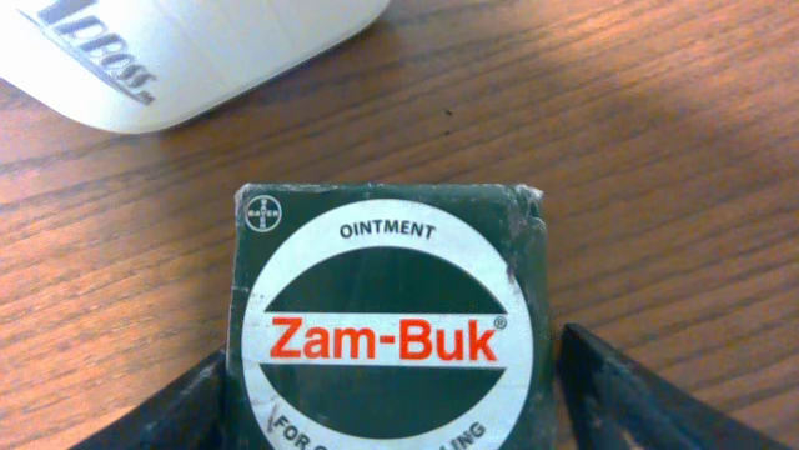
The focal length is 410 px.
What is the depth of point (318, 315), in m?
0.079
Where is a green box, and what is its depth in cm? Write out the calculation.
Position in the image: (390, 343)
Opposite edges: (230, 316), (547, 316)
Span in the image = 547 - 230 = 317 px
True span ≈ 6.2 cm
Distance = focal length * true span / span in the image = 410 * 6.2 / 317 = 8.0 cm
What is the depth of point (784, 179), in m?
0.104
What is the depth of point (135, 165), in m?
0.115
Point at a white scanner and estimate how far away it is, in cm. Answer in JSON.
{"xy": [131, 64], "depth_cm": 8.4}
